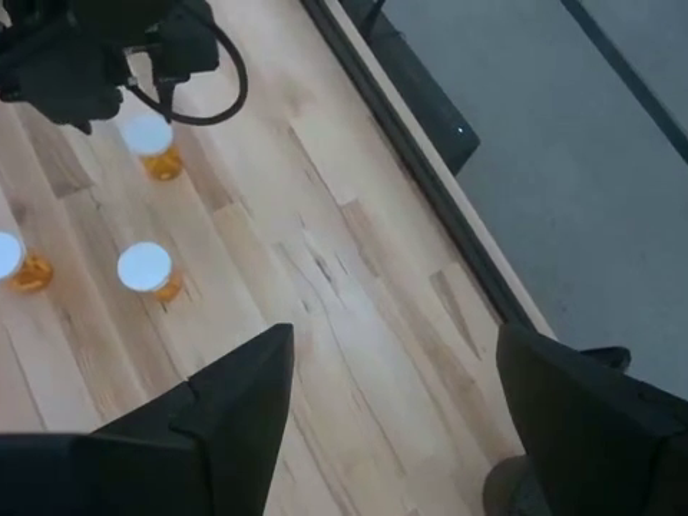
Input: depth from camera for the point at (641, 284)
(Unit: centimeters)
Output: Close to 148.7 cm.
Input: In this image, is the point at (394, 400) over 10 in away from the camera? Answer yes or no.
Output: yes
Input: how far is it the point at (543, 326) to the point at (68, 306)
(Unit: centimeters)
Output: Straight line: 49.3 cm.
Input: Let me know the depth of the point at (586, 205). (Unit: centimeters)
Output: Depth: 154.9 cm.
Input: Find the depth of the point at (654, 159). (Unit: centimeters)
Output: Depth: 163.9 cm.
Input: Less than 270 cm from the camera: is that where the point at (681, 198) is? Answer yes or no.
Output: yes
